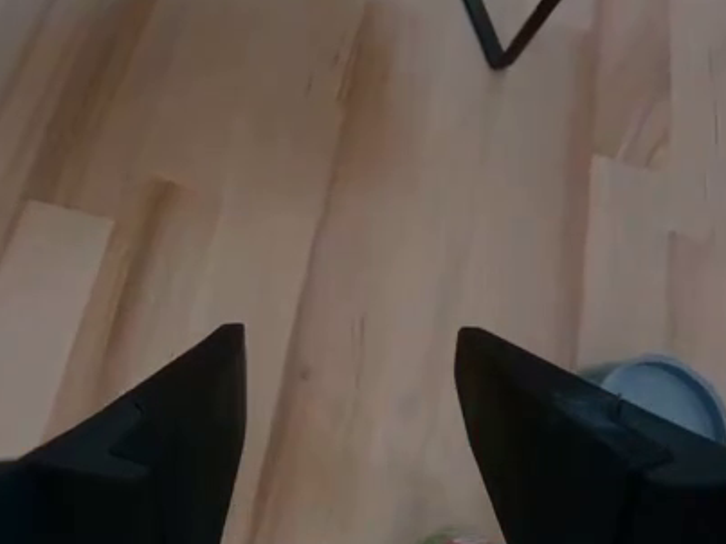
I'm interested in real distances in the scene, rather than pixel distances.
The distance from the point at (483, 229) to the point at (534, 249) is 1 inch.
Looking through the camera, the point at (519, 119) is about 13 inches away.
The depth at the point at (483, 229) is 12 inches.
